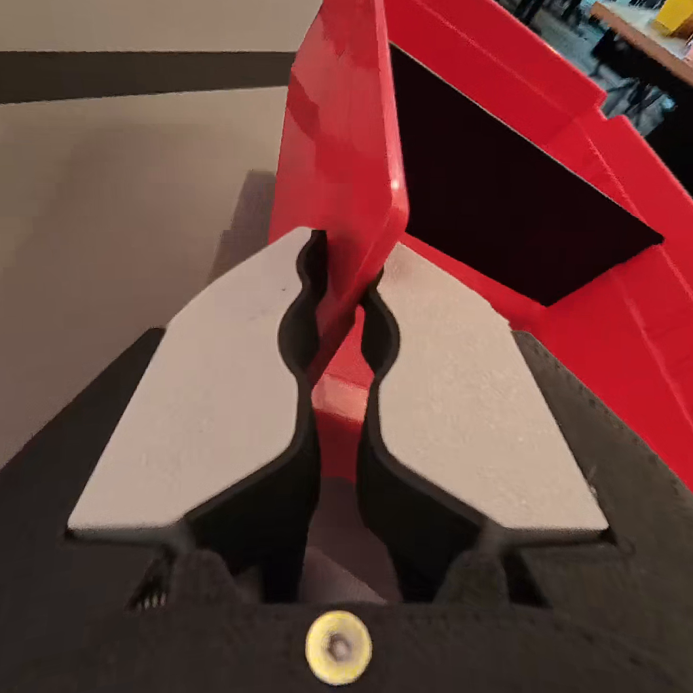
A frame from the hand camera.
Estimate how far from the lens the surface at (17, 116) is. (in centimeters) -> About 26.5 centimeters
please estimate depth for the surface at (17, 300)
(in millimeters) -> About 211 millimeters
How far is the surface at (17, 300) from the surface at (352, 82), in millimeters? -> About 159 millimeters
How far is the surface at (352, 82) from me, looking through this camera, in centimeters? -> About 15.2 centimeters
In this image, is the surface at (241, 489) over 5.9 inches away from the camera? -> No
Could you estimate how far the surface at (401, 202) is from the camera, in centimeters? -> About 10.3 centimeters
